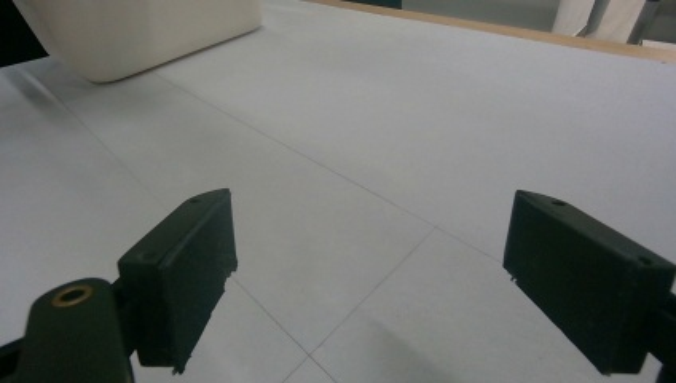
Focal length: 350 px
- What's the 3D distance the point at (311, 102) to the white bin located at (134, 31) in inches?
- ~8.0in
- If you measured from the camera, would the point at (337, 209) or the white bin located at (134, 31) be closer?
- The point at (337, 209)
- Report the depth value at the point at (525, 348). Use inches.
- ~5.4in
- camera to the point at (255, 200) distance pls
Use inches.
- ~8.5in
